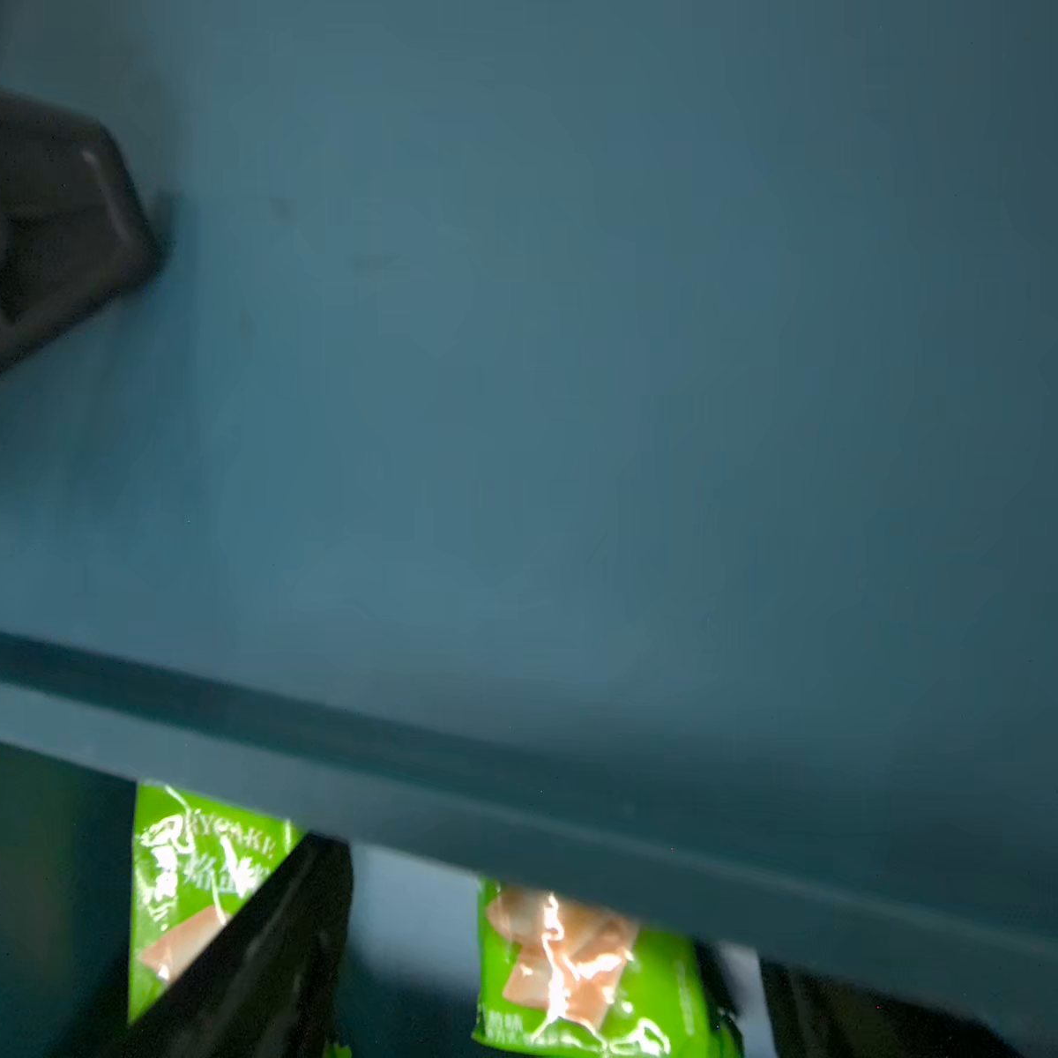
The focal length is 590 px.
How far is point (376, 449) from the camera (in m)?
0.060
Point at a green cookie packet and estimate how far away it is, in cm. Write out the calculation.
Position in the image: (589, 986)
Edges: (481, 967), (700, 975)
Apparent span = √((700 - 481)² + (975 - 967)²) = 219 px
Physical span ≈ 4.0 cm
Depth = focal length · physical span / apparent span = 590 · 4.0 / 219 = 10.8 cm
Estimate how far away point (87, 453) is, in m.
0.072
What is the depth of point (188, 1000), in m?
0.062
